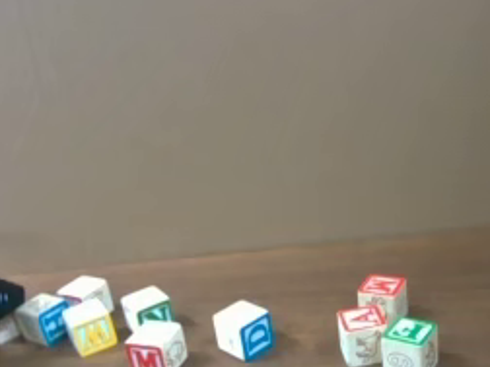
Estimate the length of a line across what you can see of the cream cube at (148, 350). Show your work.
Real span ≈ 4.1 cm
Edge pixels: (127, 350), (185, 350)
Span in pixels = 185 − 127 = 58 px
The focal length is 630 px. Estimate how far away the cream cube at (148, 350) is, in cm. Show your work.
Depth = focal length × real span ÷ span in pixels = 630 × 4.1 ÷ 58 = 44.5 cm
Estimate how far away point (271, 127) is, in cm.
59.3
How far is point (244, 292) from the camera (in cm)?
56.2
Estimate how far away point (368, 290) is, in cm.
48.2
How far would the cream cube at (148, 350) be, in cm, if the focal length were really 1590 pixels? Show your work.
Depth = focal length × real span ÷ span in pixels = 1590 × 4.1 ÷ 58 = 112.4 cm
